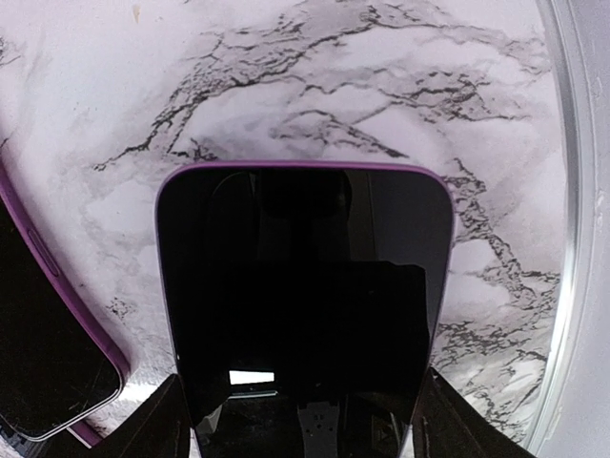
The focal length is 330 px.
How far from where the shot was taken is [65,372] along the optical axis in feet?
0.270

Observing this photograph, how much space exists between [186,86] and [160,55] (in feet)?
0.040

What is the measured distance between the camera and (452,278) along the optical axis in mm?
87

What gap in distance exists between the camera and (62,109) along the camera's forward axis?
76 mm

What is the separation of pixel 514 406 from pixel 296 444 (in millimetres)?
90

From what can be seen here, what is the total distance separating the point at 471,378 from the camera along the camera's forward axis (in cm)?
9.6

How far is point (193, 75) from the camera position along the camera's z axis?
7.5 cm

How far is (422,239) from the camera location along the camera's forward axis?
8.2cm

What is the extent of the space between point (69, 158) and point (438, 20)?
0.365ft

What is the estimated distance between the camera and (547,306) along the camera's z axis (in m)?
0.090

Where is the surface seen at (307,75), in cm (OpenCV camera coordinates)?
(0.3, -3.7, 7.5)

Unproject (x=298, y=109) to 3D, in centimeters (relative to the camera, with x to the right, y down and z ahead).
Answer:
(0.0, -2.9, 7.7)

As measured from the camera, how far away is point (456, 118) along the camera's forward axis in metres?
0.077
